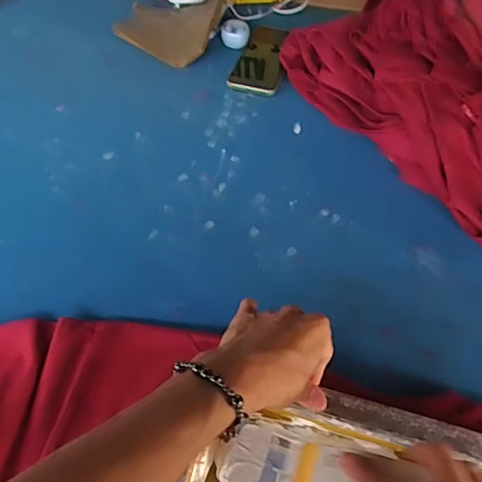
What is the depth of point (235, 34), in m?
0.714
